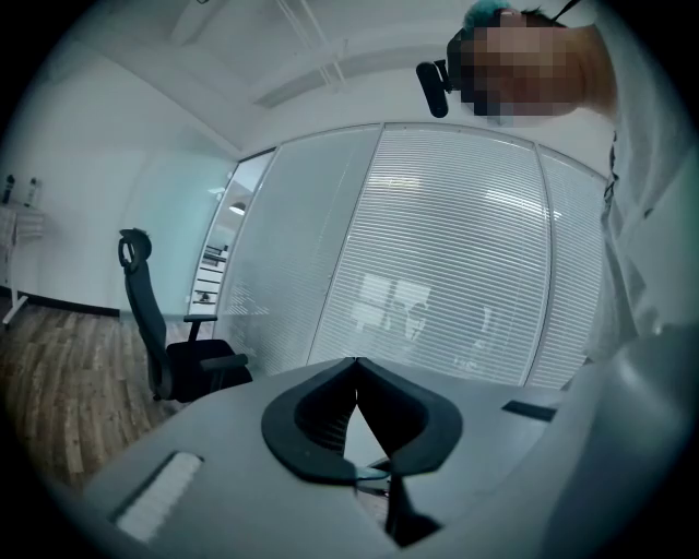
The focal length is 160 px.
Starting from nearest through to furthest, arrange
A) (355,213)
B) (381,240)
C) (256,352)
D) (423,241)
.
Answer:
(423,241) < (381,240) < (355,213) < (256,352)

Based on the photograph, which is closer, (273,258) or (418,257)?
(418,257)

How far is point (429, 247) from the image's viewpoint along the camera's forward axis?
2.450ft

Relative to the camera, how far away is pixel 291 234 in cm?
109.5

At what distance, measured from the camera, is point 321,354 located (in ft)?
2.83

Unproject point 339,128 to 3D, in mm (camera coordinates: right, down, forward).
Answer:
(-99, -1277, 1112)

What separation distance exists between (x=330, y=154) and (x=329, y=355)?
141.7 cm

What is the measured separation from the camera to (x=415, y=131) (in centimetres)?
87.7

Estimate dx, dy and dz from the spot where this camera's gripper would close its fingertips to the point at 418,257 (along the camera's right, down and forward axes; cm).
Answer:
(32.1, -15.6, 65.0)

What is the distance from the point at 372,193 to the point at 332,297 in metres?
0.65

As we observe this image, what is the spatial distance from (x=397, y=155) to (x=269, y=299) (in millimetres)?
1291

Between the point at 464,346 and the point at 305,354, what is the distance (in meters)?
0.83

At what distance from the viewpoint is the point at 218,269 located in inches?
87.33

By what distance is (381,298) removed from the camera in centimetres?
79.5

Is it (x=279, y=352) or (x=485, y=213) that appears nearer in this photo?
(x=485, y=213)

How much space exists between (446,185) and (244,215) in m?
1.69

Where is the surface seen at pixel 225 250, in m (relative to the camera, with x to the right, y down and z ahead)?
(-1.790, -0.398, 2.012)

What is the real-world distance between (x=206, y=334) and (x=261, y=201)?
5.968 feet

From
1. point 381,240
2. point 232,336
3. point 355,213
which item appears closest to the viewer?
point 381,240

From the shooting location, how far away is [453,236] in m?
0.71

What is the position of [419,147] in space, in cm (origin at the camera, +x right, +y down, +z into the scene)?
(44.2, -83.6, 84.7)

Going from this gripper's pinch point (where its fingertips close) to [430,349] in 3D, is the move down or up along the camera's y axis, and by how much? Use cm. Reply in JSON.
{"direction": "down", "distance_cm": 27.1}

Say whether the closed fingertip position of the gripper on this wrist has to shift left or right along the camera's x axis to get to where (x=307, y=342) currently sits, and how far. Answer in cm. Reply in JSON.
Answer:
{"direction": "left", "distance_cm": 26.0}

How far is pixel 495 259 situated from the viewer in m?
0.62

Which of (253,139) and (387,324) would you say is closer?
(387,324)

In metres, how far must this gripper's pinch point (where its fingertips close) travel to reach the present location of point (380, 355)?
0.72

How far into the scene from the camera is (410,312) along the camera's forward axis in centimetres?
73.3
